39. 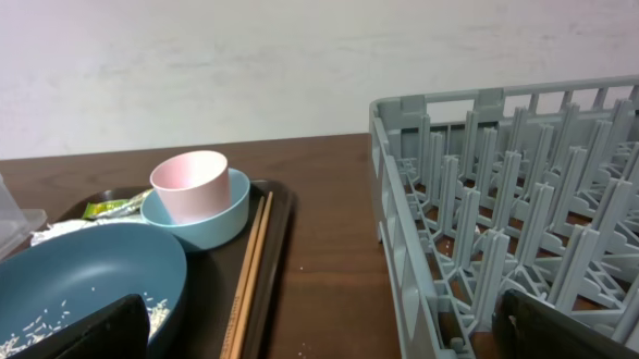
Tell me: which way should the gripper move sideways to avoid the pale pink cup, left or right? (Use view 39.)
right

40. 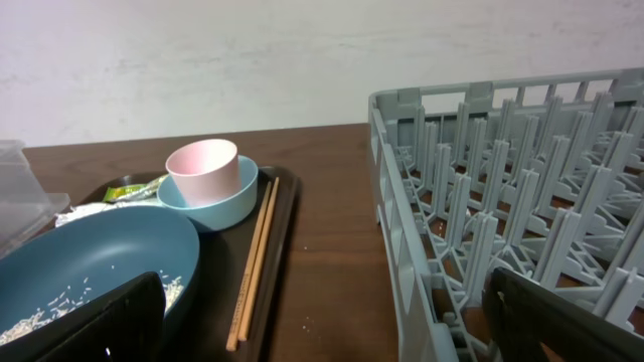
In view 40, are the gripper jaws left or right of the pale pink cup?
right

